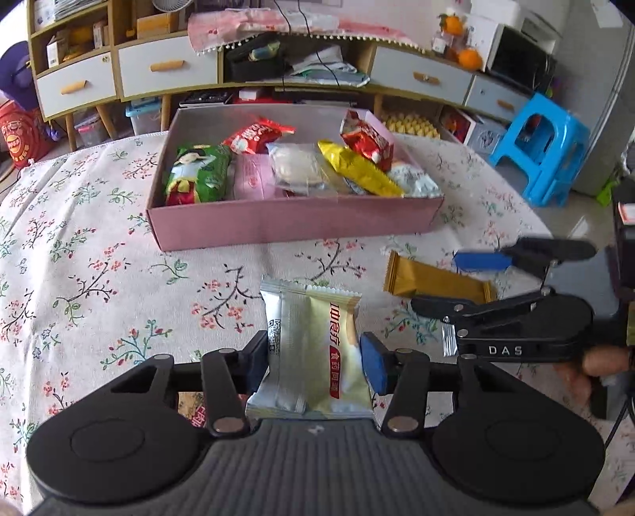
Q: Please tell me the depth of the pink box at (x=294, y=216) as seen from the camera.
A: 22.2 centimeters
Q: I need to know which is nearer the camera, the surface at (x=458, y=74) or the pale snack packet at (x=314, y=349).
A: The pale snack packet at (x=314, y=349)
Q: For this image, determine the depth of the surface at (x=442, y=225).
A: 28.9 centimeters
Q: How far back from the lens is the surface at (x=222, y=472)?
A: 4.4 centimeters
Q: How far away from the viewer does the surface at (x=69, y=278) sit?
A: 18.4 centimeters
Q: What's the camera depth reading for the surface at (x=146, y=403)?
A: 6.1 centimeters
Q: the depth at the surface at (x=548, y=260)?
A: 17.1 centimeters
